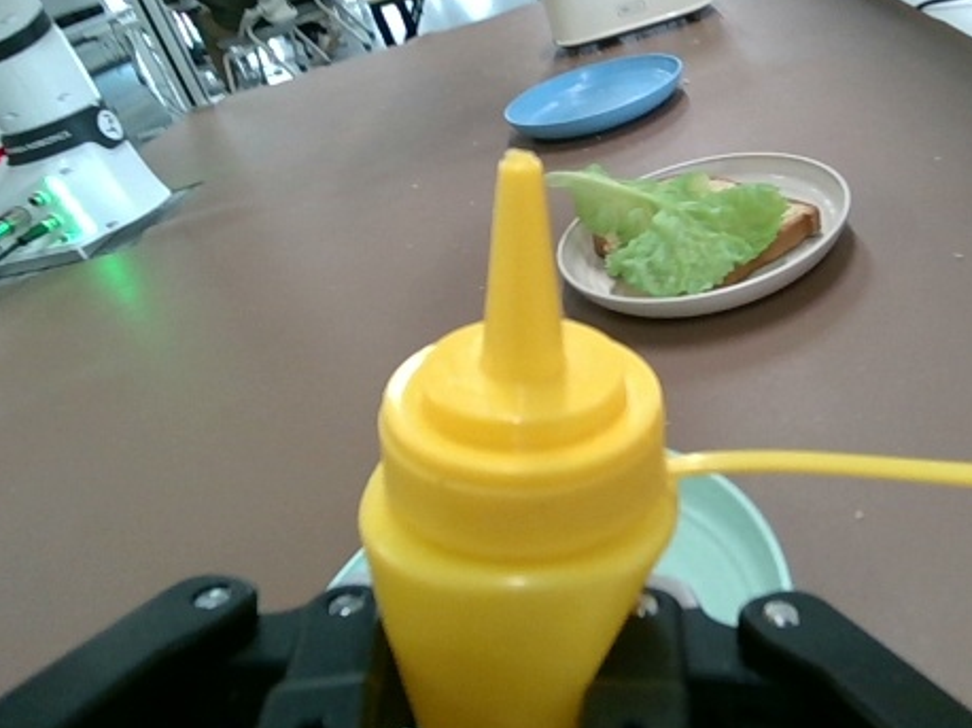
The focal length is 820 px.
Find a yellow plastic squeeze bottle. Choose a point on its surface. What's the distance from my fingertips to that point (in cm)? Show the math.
Where the fingertips would meet: at (543, 544), depth ≈ 16.4 cm
Yellow plastic squeeze bottle: at (518, 506), depth ≈ 9.4 cm
Forward = object depth - fingertip depth = 9.4 - 16.4 = -7.0 cm
Right of the fingertips ≈ 0.2 cm
Down from the fingertips ≈ -3.0 cm
Straight-line distance = √(forward² + right² + down²) = √((-7.0)² + 0.2² + (-3.0)²) = 7.6 cm
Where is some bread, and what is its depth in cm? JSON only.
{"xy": [801, 221], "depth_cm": 52.1}
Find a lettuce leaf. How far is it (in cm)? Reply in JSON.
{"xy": [684, 232], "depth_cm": 51.0}
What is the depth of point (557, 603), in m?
0.10
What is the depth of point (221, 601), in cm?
10.7
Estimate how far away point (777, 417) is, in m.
0.40
